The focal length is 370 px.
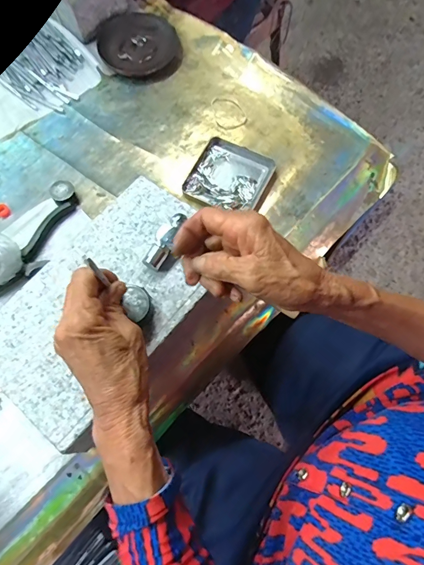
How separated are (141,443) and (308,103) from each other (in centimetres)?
49.3

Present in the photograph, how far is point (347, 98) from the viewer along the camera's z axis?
4.300 feet

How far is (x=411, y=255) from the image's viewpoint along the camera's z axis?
103.6 cm

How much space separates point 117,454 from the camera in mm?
253

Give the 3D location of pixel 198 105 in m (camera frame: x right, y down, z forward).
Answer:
(-0.020, -0.258, 0.549)

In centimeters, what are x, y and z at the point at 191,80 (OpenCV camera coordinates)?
(-3.1, -30.3, 56.6)

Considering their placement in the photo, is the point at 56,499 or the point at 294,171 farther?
the point at 294,171

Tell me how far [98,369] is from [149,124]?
0.398 metres

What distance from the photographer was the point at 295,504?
13.15 inches

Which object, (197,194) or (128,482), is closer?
(128,482)

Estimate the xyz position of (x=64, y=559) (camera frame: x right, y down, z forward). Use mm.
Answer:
(-216, 406, 536)

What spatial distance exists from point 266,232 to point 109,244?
0.176 meters

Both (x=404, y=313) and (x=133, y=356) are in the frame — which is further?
(x=404, y=313)

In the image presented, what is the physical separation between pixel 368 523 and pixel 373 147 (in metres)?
0.444

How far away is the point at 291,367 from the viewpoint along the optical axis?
461 mm

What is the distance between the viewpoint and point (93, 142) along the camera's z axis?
521mm

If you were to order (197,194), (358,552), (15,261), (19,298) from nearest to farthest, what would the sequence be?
(358,552) → (19,298) → (15,261) → (197,194)

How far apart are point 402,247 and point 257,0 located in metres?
0.699

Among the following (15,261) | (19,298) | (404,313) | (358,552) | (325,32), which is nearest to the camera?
(358,552)

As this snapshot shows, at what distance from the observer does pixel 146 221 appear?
38.4cm

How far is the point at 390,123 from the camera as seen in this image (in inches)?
48.80

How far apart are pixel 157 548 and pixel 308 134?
1.632ft

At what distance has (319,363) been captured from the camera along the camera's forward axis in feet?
1.482
